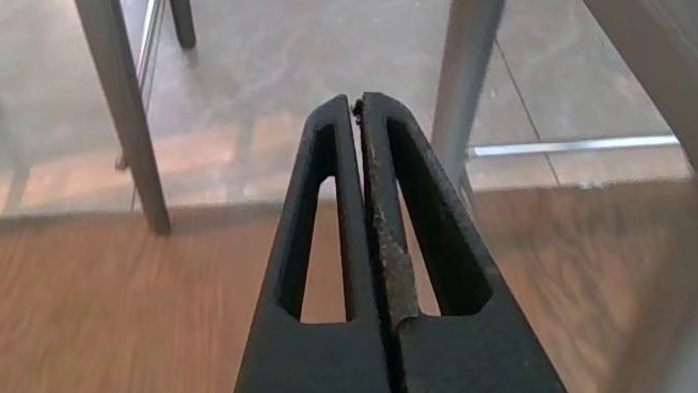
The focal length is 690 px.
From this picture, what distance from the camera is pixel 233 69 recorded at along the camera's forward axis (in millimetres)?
1166

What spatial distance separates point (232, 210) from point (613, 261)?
515mm

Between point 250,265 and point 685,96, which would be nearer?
point 685,96

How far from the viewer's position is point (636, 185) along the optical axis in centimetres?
101.4

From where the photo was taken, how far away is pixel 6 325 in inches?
32.74

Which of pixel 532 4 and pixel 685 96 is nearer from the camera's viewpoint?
pixel 685 96

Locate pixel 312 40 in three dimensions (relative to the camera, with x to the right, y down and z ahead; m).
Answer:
(-0.068, -0.285, 1.227)

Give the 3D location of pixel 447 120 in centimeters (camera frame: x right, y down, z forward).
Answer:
(10.4, -8.2, 73.2)

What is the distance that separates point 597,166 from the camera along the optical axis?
1038 mm

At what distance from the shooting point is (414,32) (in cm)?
124.9

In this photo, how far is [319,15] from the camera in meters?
1.28

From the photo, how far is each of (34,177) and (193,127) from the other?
0.25 m

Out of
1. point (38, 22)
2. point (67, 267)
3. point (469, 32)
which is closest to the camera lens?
point (469, 32)

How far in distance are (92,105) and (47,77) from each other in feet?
0.39

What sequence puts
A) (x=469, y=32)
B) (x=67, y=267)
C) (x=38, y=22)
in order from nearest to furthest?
(x=469, y=32) < (x=67, y=267) < (x=38, y=22)

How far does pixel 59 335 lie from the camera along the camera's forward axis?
32.56 inches

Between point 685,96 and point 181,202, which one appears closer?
point 685,96

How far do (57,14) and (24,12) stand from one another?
68 mm

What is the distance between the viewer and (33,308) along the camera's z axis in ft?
2.78

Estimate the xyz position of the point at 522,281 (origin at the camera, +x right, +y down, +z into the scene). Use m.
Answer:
(0.221, 0.107, 0.906)

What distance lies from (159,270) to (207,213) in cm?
11.0

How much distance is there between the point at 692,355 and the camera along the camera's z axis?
0.33 meters

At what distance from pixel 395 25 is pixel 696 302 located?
1023 mm
